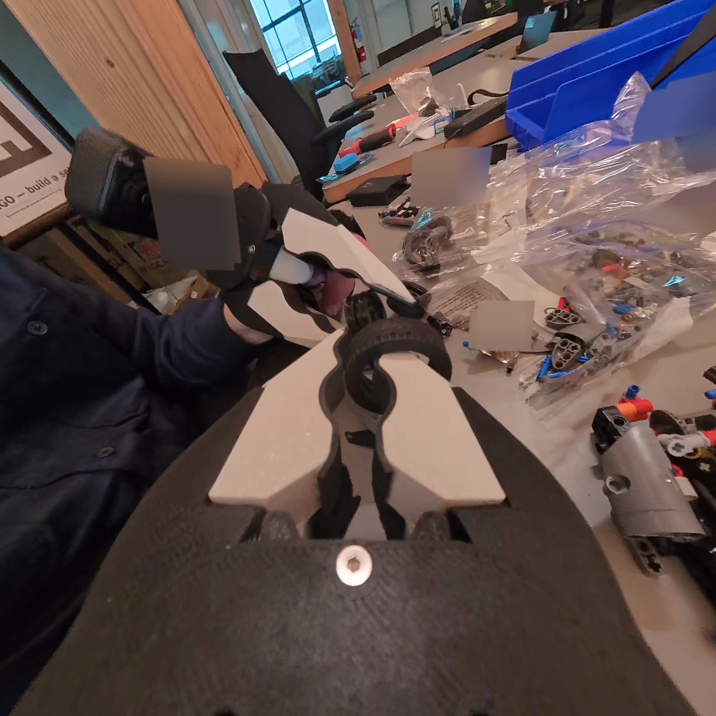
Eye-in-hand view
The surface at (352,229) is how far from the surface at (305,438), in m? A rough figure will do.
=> Around 0.19 m
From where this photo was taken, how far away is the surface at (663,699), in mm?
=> Around 40 mm
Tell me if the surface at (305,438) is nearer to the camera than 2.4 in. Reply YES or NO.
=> NO
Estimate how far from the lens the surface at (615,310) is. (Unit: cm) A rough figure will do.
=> Around 23 cm
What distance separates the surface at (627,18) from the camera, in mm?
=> Around 2968 mm
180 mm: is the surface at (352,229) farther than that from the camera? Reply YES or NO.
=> YES
